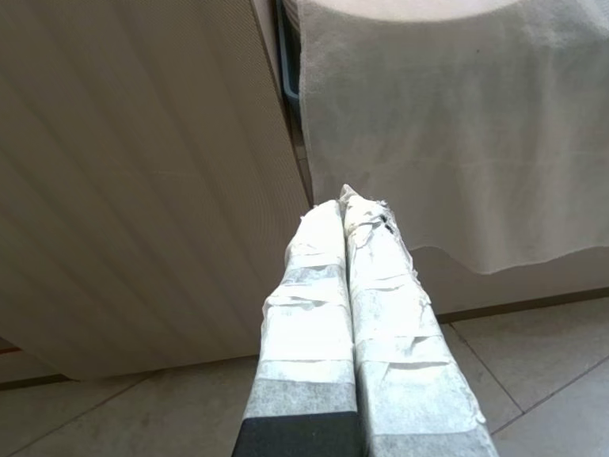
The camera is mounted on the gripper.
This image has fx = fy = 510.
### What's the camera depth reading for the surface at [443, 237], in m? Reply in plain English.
The surface at [443, 237] is at a depth of 0.515 meters.

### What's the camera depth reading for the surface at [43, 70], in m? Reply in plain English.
The surface at [43, 70] is at a depth of 0.321 meters.

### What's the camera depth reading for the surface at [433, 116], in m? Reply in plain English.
The surface at [433, 116] is at a depth of 0.396 meters.

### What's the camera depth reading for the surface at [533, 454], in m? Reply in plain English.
The surface at [533, 454] is at a depth of 0.623 meters.

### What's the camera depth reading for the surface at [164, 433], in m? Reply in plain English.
The surface at [164, 433] is at a depth of 0.728 meters.

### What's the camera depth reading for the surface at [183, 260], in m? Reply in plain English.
The surface at [183, 260] is at a depth of 0.513 meters.

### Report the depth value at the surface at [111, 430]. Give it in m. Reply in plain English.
In this image, the depth of the surface at [111, 430] is roughly 0.747 meters.

